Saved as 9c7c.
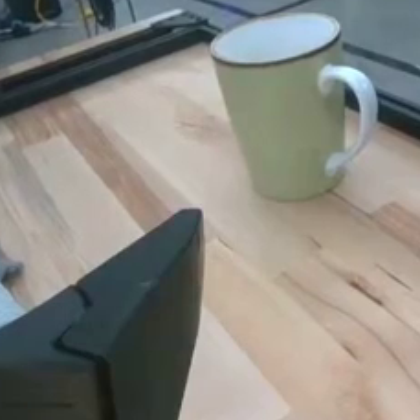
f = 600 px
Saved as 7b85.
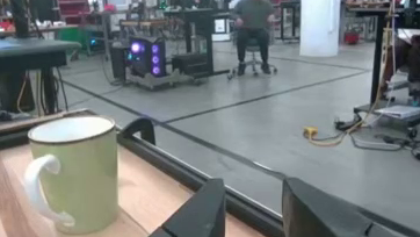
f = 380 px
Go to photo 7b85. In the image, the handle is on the left.
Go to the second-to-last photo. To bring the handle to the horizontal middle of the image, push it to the left.
